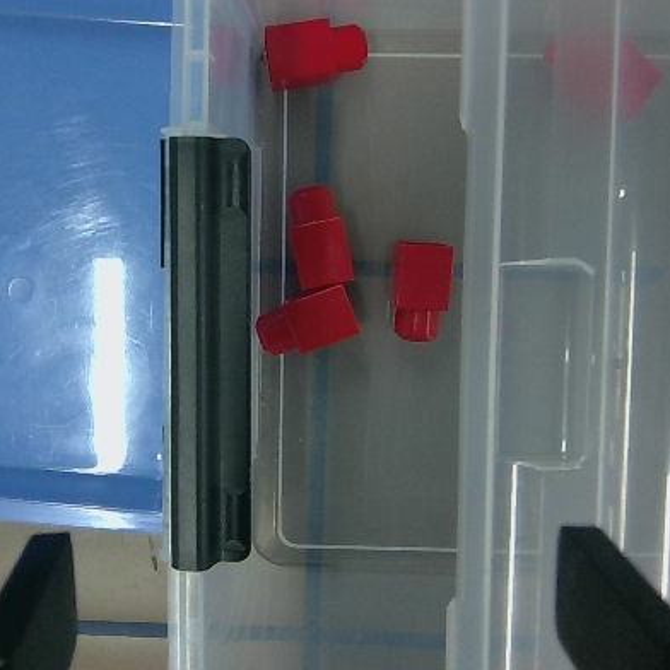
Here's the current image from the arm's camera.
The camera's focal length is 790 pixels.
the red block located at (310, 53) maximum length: 5.8cm.
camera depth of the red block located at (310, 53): 44.9cm.
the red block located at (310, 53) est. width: 3.5cm.
